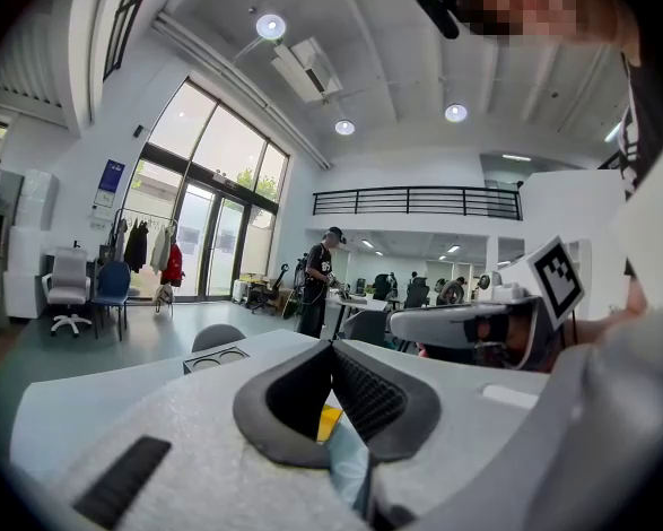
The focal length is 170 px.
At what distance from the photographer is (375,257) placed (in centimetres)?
743.1

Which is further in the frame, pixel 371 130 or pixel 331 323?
pixel 371 130

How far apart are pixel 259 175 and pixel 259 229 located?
1508mm

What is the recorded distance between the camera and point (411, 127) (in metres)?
4.320

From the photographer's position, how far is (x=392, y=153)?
15.627ft

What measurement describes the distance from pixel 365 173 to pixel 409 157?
1518 millimetres

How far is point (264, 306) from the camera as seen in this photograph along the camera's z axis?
13.214ft

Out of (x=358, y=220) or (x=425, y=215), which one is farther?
(x=358, y=220)

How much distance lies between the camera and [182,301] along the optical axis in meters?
2.804

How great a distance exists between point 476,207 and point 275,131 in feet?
19.448

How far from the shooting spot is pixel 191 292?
2982 millimetres

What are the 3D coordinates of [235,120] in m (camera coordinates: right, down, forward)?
(-2.377, -3.557, 3.026)

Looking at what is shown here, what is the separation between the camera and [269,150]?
4.239 metres

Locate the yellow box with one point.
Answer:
[326, 419]

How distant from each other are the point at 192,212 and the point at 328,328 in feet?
12.234

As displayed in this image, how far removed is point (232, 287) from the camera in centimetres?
389.0

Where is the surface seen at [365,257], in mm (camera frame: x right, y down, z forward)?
(1532, -380, 7583)

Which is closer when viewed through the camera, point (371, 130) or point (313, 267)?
point (313, 267)
